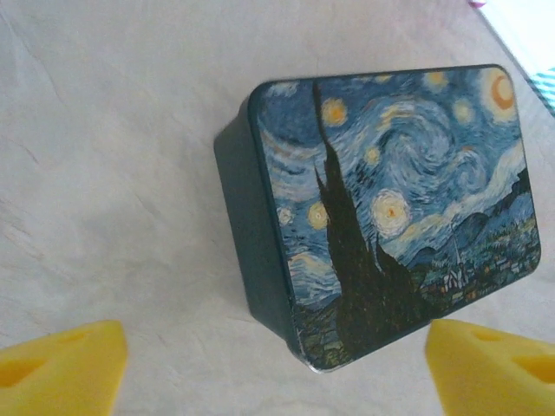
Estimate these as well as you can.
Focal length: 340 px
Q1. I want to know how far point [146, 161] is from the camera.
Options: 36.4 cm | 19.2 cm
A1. 19.2 cm

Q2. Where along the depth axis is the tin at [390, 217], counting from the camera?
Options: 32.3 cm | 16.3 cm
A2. 16.3 cm

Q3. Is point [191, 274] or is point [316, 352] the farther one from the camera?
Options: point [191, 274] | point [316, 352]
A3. point [191, 274]

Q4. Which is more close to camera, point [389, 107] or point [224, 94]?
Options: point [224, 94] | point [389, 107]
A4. point [389, 107]

